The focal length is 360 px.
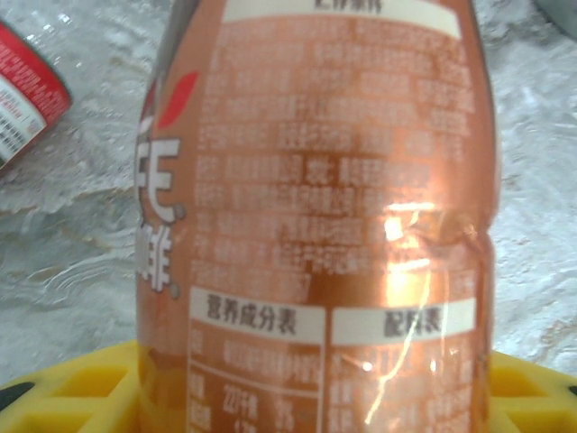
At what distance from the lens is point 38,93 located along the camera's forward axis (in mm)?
152

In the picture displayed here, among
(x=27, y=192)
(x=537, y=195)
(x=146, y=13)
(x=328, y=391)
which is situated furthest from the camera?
(x=537, y=195)

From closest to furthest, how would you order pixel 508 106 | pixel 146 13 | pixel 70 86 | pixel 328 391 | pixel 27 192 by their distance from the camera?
pixel 328 391
pixel 27 192
pixel 70 86
pixel 146 13
pixel 508 106

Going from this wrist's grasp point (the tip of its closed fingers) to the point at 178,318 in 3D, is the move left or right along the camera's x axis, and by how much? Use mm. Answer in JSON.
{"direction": "left", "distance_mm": 18}

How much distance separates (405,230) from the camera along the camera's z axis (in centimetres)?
4.8

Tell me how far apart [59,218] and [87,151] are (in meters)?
0.041

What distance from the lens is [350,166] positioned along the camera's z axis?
0.155ft

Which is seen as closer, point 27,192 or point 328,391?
point 328,391

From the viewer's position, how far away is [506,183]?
0.278 metres

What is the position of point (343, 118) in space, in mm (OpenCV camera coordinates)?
(7, -13, 48)

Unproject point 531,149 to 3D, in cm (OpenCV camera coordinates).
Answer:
(20.3, -5.8, 29.8)

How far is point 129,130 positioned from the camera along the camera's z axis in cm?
20.7

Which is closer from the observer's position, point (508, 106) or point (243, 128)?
point (243, 128)

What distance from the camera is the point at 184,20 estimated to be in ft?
0.191

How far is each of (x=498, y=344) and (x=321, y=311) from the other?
9.43 inches

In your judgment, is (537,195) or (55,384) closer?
(55,384)

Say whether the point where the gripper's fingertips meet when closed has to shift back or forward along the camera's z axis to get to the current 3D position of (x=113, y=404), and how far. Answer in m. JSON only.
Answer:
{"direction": "back", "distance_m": 0.036}

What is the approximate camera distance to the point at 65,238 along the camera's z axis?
181 mm

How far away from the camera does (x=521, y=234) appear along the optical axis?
10.47 inches

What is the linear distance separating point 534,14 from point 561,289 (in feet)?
0.930

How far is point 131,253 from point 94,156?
0.060 m

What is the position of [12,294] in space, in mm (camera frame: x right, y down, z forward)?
(-134, 37, 167)

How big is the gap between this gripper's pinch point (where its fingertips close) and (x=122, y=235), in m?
0.136

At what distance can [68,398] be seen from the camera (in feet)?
0.193

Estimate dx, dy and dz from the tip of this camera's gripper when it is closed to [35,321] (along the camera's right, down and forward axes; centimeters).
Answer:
(-12.4, 1.5, 7.4)

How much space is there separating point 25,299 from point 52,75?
0.346ft

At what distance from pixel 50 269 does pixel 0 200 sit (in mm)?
44
